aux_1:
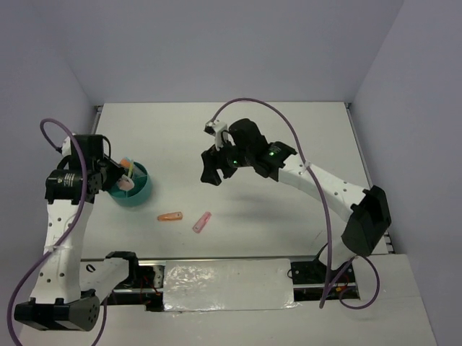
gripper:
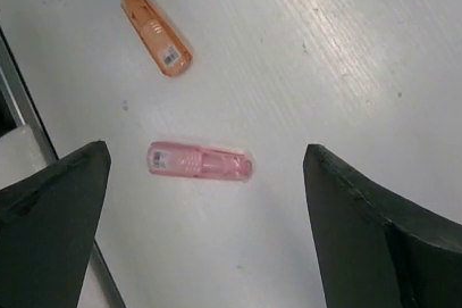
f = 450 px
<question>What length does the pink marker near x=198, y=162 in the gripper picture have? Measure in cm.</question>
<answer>8.7</answer>
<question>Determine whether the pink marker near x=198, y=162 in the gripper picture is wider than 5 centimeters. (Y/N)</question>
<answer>N</answer>
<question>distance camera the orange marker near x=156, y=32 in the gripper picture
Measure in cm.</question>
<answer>37.1</answer>
